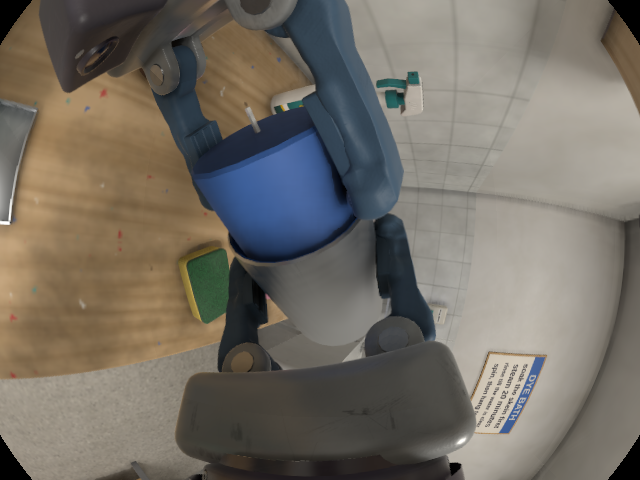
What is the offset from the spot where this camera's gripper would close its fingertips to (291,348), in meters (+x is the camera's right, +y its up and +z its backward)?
(-0.138, -0.532, -0.901)

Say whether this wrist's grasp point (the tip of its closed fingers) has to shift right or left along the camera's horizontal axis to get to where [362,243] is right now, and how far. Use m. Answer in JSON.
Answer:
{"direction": "right", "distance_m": 0.018}

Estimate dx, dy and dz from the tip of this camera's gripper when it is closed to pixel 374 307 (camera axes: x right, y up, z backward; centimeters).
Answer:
(3.3, -3.3, 0.3)

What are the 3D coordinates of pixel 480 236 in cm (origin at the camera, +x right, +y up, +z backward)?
(88.3, 1.9, -102.6)

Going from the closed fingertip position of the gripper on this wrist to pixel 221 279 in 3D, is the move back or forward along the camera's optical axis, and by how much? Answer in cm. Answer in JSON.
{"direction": "forward", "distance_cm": 16.7}

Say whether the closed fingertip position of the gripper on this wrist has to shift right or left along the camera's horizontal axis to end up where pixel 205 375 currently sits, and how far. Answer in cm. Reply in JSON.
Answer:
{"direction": "left", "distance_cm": 2.9}

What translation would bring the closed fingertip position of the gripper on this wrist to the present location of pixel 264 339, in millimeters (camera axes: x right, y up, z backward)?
(-435, -779, -1503)

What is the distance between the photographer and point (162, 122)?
20.3 cm

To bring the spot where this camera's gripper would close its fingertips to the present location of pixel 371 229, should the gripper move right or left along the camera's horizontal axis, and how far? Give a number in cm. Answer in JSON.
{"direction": "right", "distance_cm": 2.3}

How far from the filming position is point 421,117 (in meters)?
0.543

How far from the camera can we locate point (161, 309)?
0.234 metres

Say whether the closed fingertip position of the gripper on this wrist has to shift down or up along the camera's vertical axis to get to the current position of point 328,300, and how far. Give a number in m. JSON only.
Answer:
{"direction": "down", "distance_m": 0.020}

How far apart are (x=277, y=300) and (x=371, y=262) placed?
0.045 meters

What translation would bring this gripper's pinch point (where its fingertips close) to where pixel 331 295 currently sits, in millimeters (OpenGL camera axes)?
(7, -17, 35)

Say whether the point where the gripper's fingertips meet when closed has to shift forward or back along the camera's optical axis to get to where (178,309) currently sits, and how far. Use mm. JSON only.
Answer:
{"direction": "forward", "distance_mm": 135}

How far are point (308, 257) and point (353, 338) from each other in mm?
80

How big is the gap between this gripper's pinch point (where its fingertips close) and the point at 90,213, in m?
0.238

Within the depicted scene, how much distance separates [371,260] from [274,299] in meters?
0.046

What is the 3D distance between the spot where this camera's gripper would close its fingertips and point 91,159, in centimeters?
24.9

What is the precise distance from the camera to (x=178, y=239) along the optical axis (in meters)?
0.254
